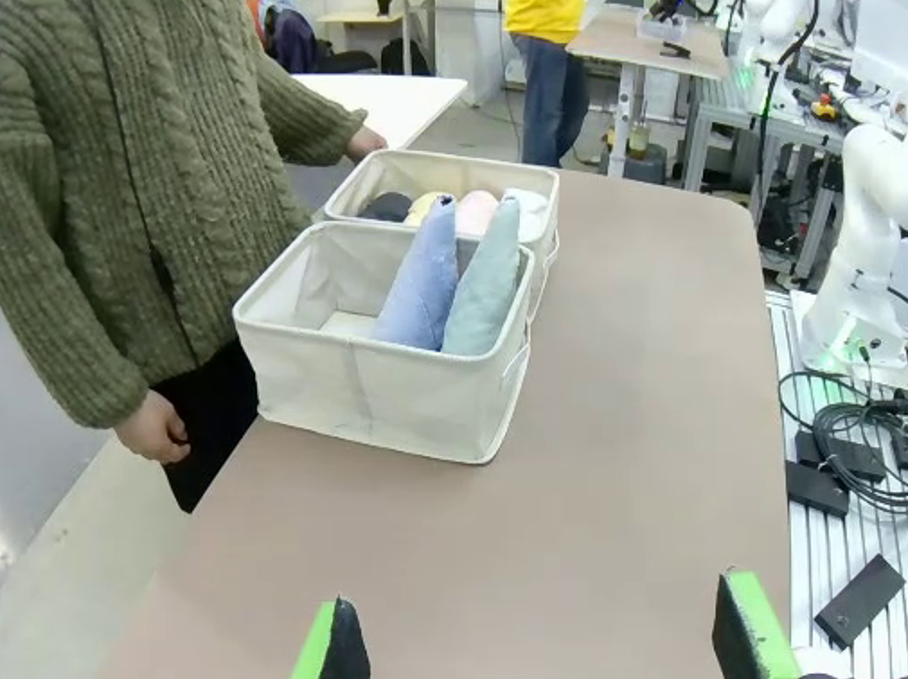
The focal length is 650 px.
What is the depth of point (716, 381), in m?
0.77
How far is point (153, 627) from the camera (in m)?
0.53
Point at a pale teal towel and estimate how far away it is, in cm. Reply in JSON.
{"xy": [484, 281], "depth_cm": 66.2}
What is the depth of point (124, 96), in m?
0.53
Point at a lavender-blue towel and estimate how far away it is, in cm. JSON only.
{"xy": [419, 277], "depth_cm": 68.1}
